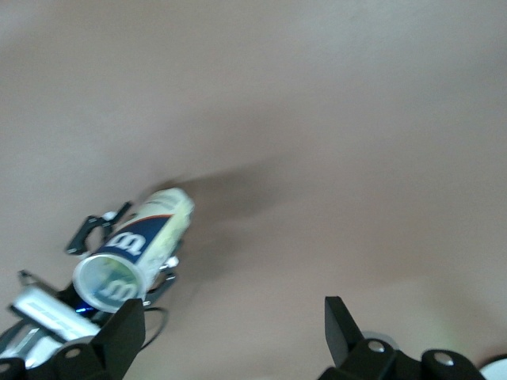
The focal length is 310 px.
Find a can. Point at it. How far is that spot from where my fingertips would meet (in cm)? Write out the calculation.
Where the fingertips would meet: at (235, 302), depth ≈ 16.4 cm
Can: at (120, 272), depth ≈ 36.0 cm
Ahead = object depth − fingertip depth = 36.0 − 16.4 = 19.6 cm
Right of the fingertips ≈ -14.8 cm
Down from the fingertips ≈ 3.7 cm
Straight-line distance = √(ahead² + right² + down²) = √(19.6² + (-14.8)² + 3.7²) = 24.8 cm
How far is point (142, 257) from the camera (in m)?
0.342
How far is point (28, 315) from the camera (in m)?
0.306
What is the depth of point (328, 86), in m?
0.432
